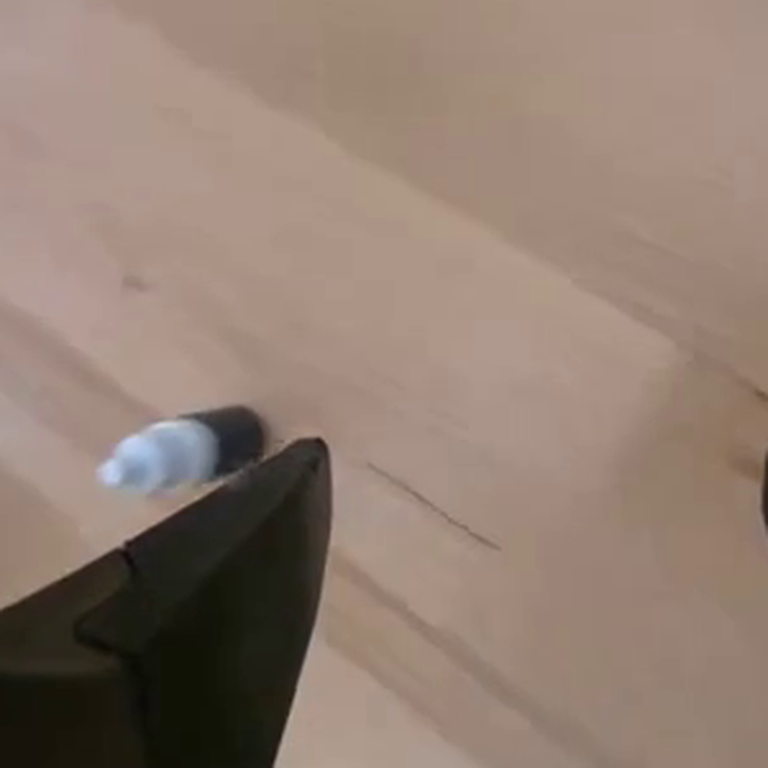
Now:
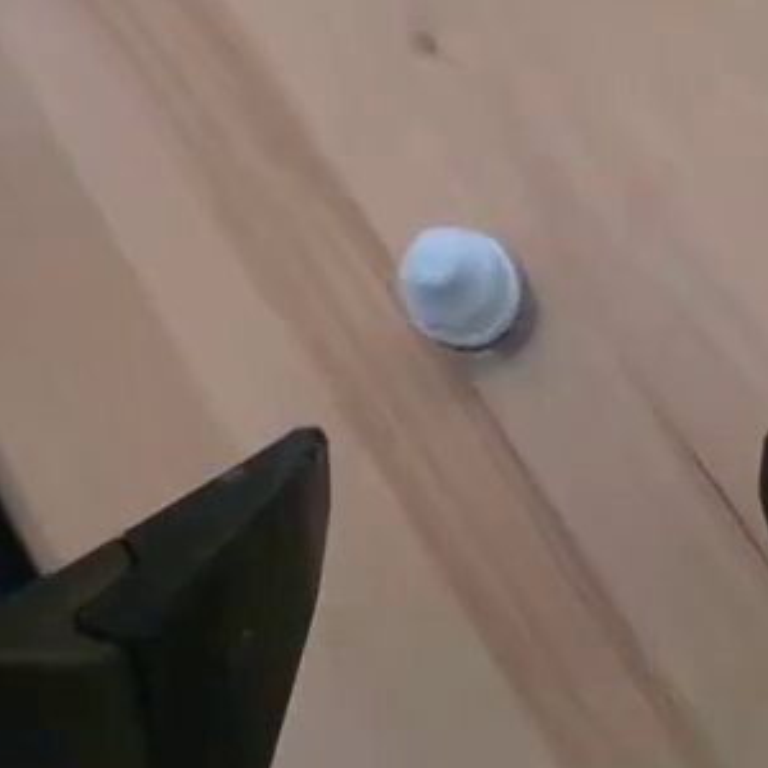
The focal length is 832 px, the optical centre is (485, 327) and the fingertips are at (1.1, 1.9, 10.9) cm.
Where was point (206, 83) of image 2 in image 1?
[30, 365]
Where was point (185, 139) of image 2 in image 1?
[36, 405]
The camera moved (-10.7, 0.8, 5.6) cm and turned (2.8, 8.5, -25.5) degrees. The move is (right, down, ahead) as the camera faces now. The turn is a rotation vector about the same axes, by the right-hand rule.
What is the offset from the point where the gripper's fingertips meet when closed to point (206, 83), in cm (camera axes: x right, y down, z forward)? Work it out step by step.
Same point in image 1: (30, 365)
Lens distortion: small
With the camera's turn undone = (30, 365) rotated by (-2.8, -8.5, 25.5) degrees = (-118, 162)
Parallax in x = -118 − 206 = -324 px
Pixels from centre = -118 − 485 = -603 px
Depth = (focal length × move right − pixels from centre × move ahead) / parallax = (832 × (-10.7) − (-603) × 5.6) / (-324) = (-8902.4 − (-3376.8)) / (-324) = -5525.6 / (-324) = 17.1 cm
Right of the camera = (x − centre x) × depth / focal length = (206 − 485) × 17.1 / 832 = -5.7 cm
Down from the camera = (y − centre y) × depth / focal length = (83 − 327) × 17.1 / 832 = -5.0 cm
Offset = (right, down, depth) − fingertips = (-5.7, -5.0, 17.1) − (1.1, 1.9, 10.9) = (-6.8, -6.9, 6.2) cm
If I closed now, would that point be between the fingertips? no
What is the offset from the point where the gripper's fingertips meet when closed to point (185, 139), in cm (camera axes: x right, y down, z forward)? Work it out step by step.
Same point in image 1: (36, 405)
Lens distortion: small
With the camera's turn undone = (36, 405) rotated by (-2.8, -8.5, 25.5) degrees = (-133, 204)
Parallax in x = -133 − 185 = -318 px
Pixels from centre = -133 − 485 = -618 px
Depth = (focal length × move right − pixels from centre × move ahead) / parallax = (832 × (-10.7) − (-618) × 5.6) / (-318) = (-8902.4 − (-3460.8)) / (-318) = -5441.6 / (-318) = 17.1 cm
Right of the camera = (x − centre x) × depth / focal length = (185 − 485) × 17.1 / 832 = -6.2 cm
Down from the camera = (y − centre y) × depth / focal length = (139 − 327) × 17.1 / 832 = -3.9 cm
Offset = (right, down, depth) − fingertips = (-6.2, -3.9, 17.1) − (1.1, 1.9, 10.9) = (-7.3, -5.8, 6.2) cm
If I closed now, would that point be between the fingertips? no
